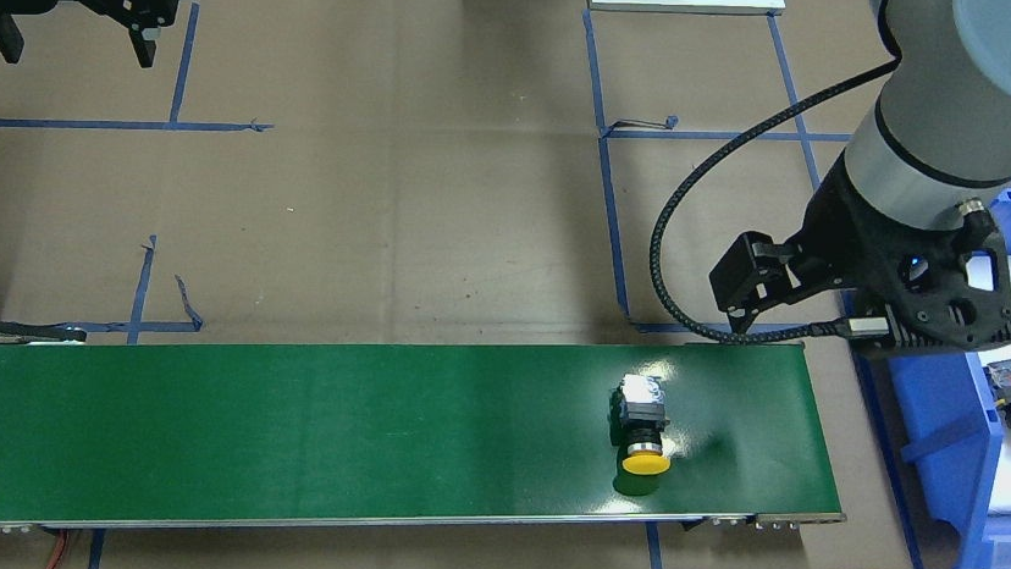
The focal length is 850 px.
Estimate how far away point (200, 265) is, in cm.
87.9
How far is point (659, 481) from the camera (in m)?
0.722
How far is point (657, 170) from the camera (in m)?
0.960
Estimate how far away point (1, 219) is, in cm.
89.8
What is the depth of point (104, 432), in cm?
72.1
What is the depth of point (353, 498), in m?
0.704
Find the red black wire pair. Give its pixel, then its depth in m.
(64, 539), 0.735 m
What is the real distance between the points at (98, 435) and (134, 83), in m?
0.436
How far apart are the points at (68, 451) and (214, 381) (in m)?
0.128
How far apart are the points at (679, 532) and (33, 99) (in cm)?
82.4
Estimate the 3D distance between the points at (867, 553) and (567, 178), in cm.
46.1
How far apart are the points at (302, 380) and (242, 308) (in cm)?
14.3
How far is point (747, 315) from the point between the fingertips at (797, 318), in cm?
6.1
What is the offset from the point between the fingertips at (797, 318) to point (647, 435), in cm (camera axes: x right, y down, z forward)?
-8.0, 11.6, 11.8
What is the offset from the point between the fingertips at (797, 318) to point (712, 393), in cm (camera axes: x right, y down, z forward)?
-1.2, 9.1, 16.3
